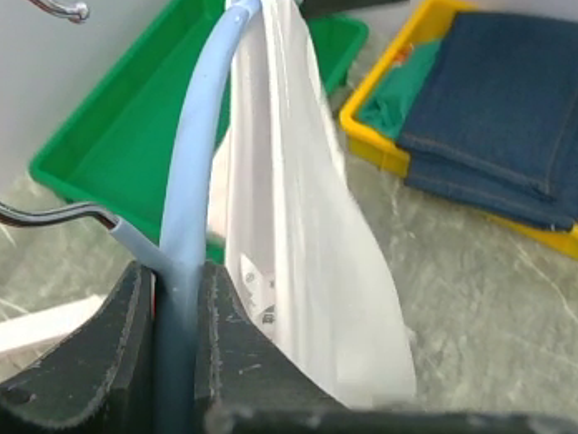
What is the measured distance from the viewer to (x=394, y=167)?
72.9 cm

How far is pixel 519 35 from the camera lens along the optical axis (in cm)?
76.0

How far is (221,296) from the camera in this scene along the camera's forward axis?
118 mm

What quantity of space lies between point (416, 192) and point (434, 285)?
0.114 meters

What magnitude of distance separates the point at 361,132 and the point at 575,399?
327 mm

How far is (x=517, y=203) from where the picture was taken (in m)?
0.645

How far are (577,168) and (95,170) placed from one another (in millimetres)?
517

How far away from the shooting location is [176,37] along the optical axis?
2.752 feet

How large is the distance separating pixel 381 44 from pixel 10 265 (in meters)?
0.538

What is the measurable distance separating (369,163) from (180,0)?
32.0 cm

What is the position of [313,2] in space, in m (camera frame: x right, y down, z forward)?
(0.016, -0.151, 0.459)

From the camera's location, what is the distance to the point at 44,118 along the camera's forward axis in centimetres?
74.4

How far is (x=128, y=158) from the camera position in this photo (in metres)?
0.752

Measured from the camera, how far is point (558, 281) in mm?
692

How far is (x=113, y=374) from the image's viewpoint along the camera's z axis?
0.082 m

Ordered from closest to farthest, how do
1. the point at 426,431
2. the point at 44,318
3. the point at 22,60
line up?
the point at 426,431, the point at 44,318, the point at 22,60

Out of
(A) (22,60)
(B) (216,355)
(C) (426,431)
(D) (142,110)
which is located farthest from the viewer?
(D) (142,110)

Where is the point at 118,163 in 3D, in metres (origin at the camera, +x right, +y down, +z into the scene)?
(-0.201, -0.063, 0.747)

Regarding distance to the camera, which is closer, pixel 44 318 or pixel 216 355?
pixel 216 355

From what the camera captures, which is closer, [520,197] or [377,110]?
[520,197]

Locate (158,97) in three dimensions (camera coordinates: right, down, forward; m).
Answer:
(-0.165, -0.151, 0.803)

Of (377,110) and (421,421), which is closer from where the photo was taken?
(421,421)

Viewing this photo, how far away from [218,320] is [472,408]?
73mm
